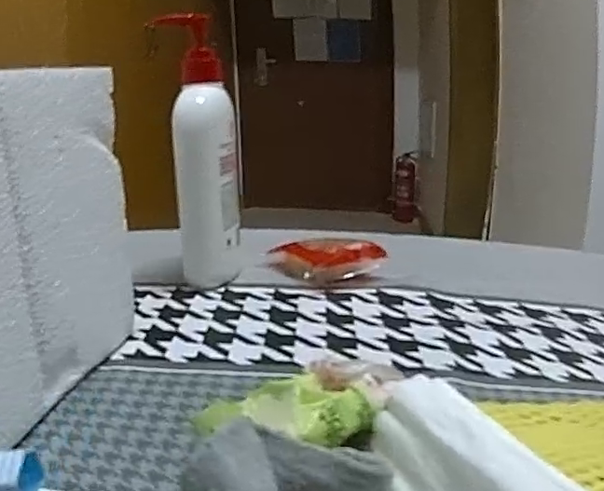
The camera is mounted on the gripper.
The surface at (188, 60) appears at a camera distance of 0.39 m.
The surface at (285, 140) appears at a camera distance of 3.90 m.
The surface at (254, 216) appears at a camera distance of 3.78 m.
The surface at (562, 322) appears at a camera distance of 0.37 m.
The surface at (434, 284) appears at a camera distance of 0.43 m.
